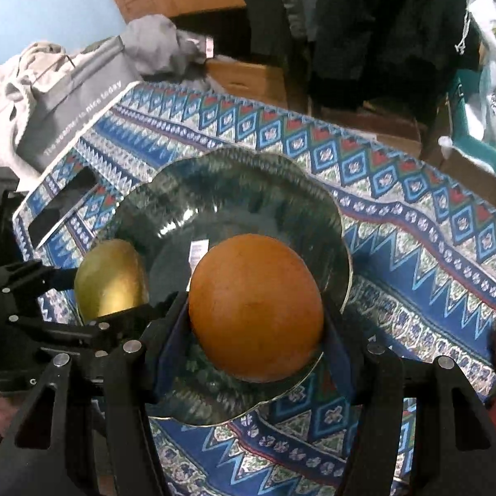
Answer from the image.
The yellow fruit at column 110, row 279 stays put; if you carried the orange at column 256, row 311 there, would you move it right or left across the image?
left
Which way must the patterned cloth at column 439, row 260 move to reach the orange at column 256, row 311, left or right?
left
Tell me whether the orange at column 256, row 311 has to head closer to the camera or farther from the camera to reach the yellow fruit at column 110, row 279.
farther
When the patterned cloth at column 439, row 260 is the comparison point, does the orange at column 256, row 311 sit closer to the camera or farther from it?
closer
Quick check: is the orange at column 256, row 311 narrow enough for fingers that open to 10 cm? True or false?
True.
